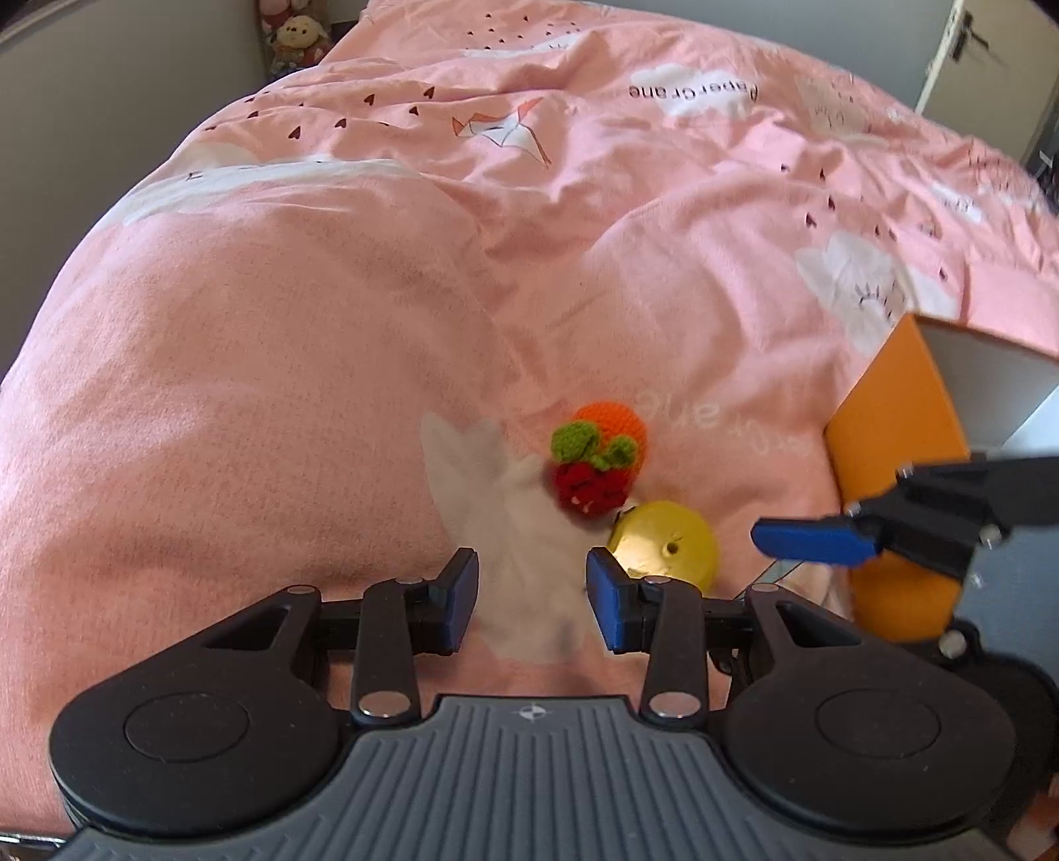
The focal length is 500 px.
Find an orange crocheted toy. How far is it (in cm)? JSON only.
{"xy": [601, 450], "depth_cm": 21.5}
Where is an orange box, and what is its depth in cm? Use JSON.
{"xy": [906, 393], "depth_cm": 19.9}
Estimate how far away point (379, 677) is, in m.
0.067
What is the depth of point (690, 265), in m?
0.305
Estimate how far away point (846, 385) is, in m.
0.285
